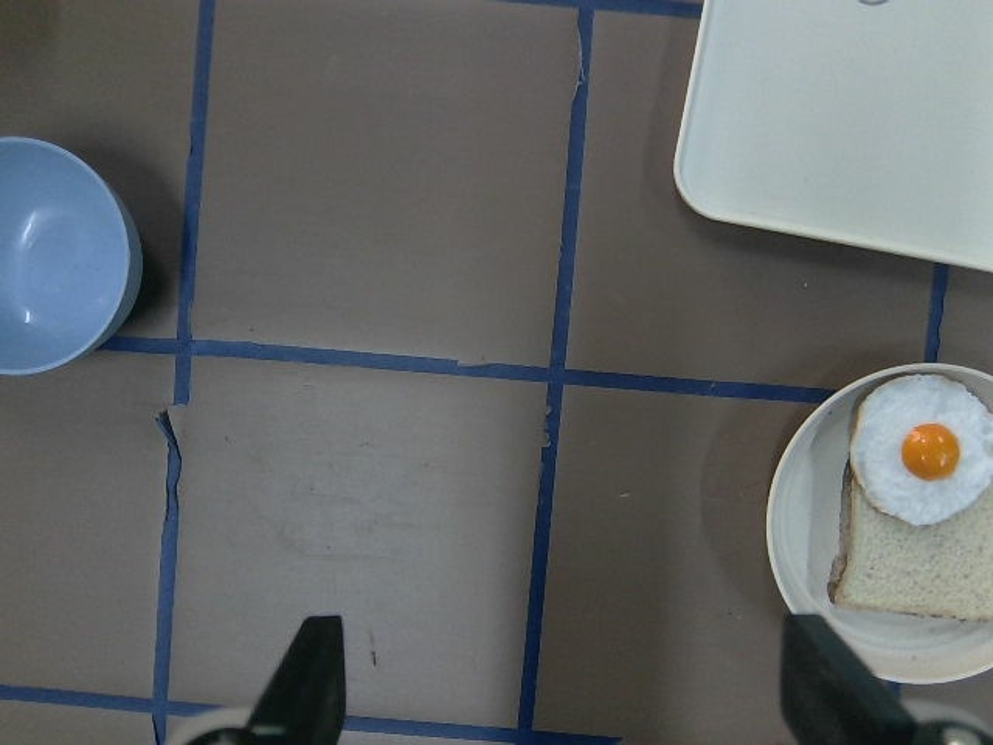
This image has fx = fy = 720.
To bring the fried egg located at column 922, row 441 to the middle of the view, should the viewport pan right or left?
right
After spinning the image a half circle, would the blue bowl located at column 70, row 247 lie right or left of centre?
right
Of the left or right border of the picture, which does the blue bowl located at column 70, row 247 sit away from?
right
